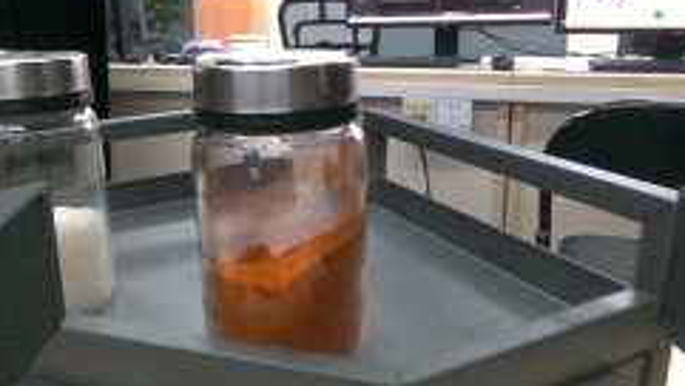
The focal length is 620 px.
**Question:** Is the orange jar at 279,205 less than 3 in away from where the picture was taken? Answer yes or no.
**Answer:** No

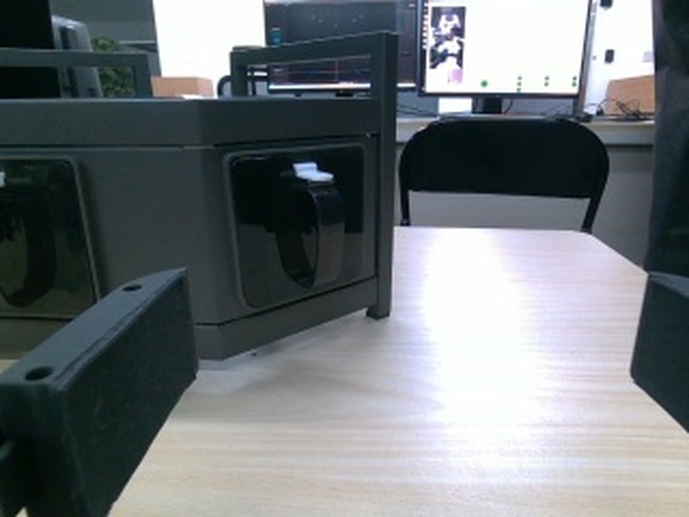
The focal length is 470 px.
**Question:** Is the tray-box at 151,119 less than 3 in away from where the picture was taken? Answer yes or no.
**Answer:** No

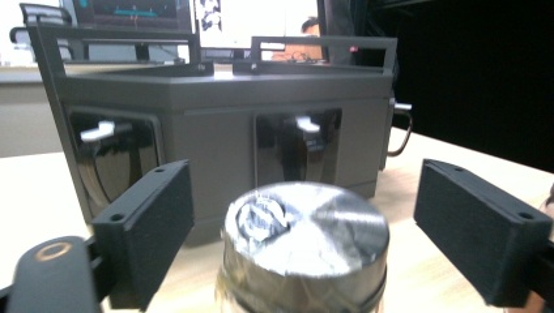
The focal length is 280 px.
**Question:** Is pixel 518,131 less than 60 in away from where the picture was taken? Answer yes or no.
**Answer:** Yes

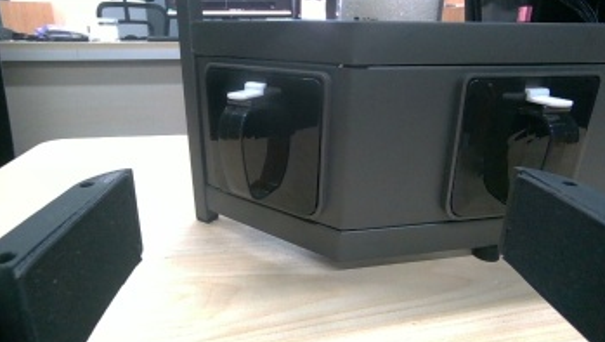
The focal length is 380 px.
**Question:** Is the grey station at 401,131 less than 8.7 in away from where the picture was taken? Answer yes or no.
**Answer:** Yes

